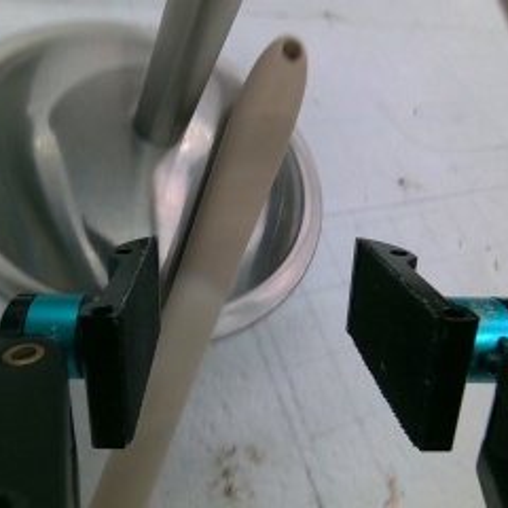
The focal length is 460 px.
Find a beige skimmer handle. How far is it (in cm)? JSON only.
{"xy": [229, 212], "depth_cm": 15.2}
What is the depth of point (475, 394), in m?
0.180
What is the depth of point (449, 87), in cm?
27.7
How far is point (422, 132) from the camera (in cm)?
24.7
